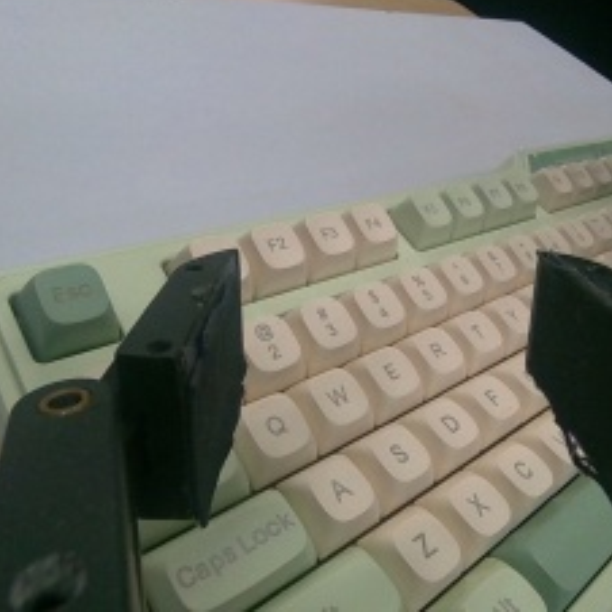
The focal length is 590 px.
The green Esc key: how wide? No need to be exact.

I'd say 19 millimeters.

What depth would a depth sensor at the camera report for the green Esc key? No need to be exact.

About 126 millimeters from the camera.

